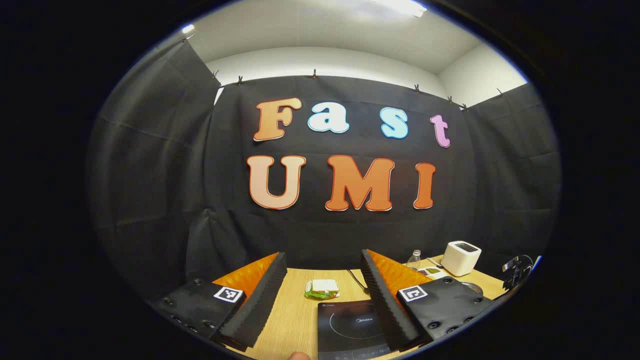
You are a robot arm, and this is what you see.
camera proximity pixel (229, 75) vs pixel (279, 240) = pixel (279, 240)
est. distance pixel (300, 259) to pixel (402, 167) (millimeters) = 837
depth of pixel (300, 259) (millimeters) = 811
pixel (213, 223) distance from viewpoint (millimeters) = 770
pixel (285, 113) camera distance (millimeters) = 898
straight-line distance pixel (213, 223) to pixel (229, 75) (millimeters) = 1465
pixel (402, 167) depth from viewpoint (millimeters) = 824
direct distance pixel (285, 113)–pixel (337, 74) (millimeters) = 630
